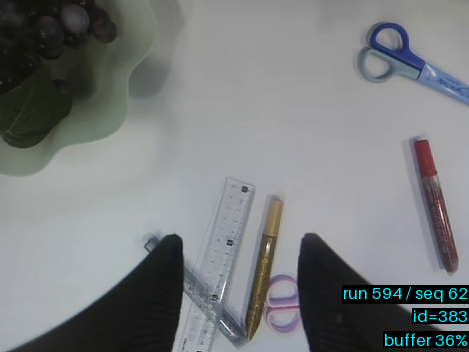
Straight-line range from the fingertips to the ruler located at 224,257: 8.6 in.
